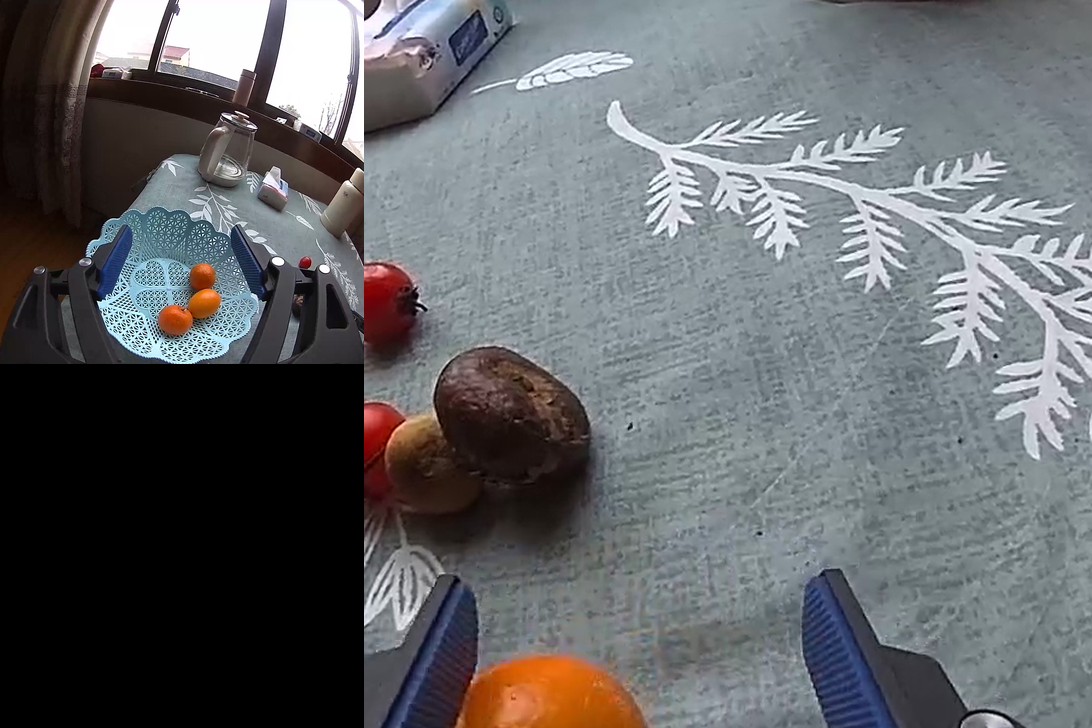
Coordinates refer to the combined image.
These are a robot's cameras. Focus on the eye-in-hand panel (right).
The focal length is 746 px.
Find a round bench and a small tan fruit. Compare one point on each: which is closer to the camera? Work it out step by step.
Round bench: at (1069, 569), depth ≈ 12.9 cm
Small tan fruit: at (430, 463), depth ≈ 18.3 cm
Comparison: 12.9 < 18.3
Closer: round bench
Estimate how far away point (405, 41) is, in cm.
38.3
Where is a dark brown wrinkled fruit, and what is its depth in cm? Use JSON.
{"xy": [511, 415], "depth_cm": 16.8}
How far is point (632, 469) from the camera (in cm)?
18.4
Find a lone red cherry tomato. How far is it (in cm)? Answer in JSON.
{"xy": [376, 300], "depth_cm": 24.7}
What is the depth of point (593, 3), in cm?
44.6
